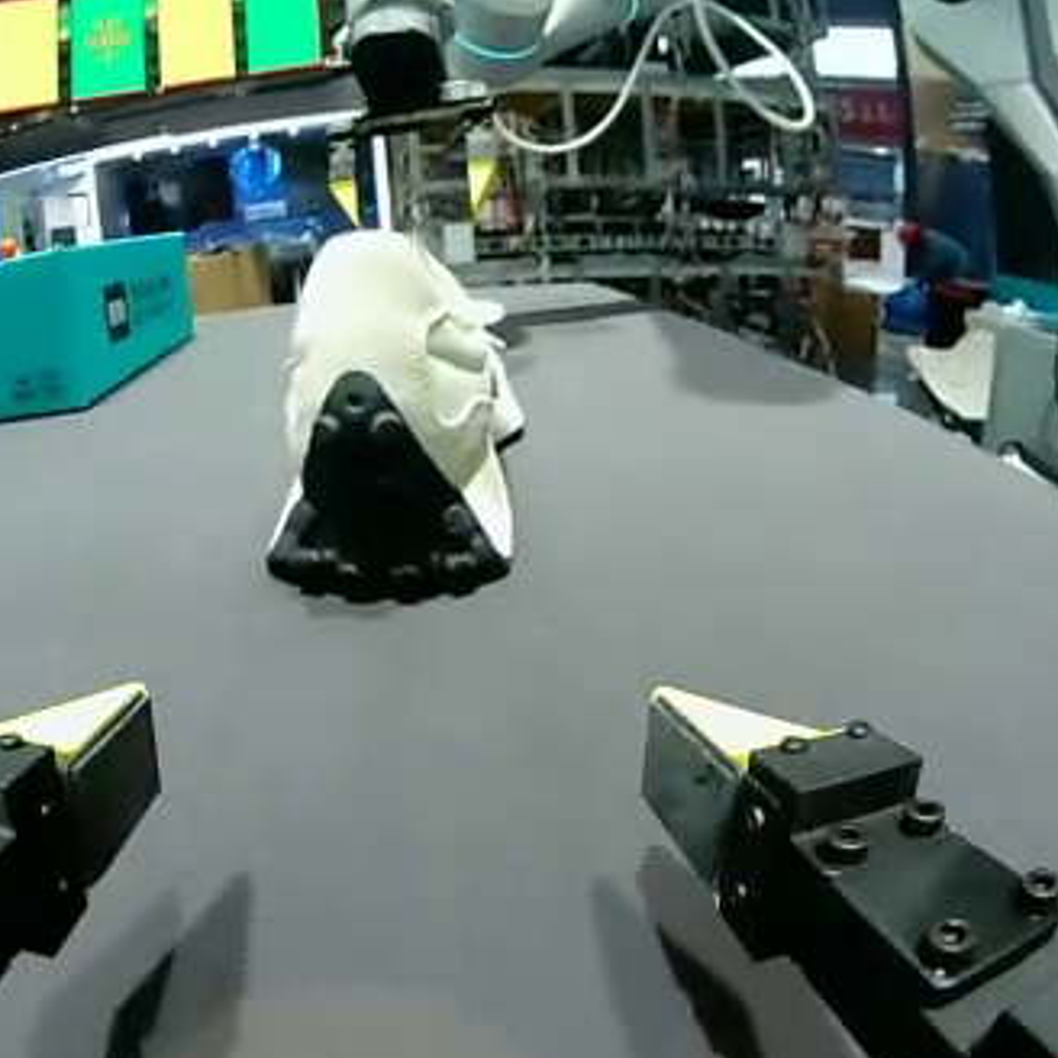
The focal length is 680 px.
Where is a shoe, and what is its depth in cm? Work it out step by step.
Pixel: (395, 408)
Endpoints: (385, 597), (421, 250)
Size in pixels = sqrt((421 - 385)**2 + (597 - 250)**2) = 349 px
True size ~ 11.8 cm
Distance from the camera = focal length * true size / size in pixels = 680 * 11.8 / 349 = 23.0 cm
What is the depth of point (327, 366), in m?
0.22
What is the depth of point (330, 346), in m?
0.22
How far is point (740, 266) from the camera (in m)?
2.53
